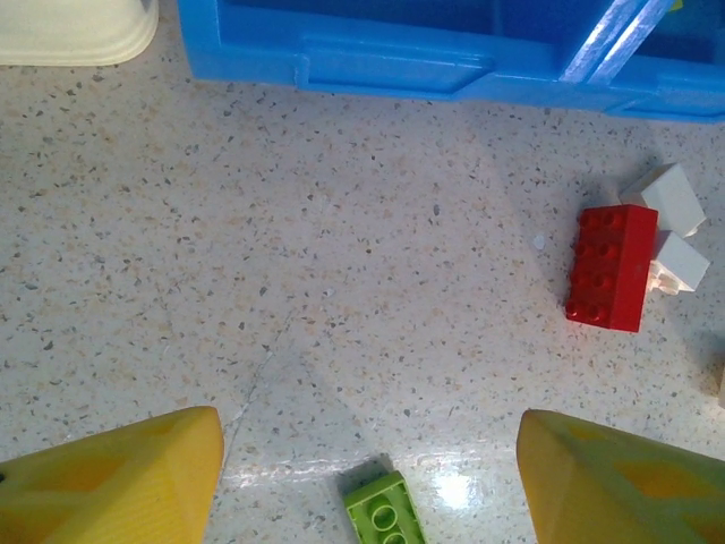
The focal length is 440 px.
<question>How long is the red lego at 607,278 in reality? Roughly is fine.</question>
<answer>The real-world length of the red lego at 607,278 comes to approximately 62 mm.</answer>
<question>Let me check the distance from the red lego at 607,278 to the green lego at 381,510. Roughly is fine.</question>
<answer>A straight line from the red lego at 607,278 to the green lego at 381,510 would be 163 mm long.</answer>
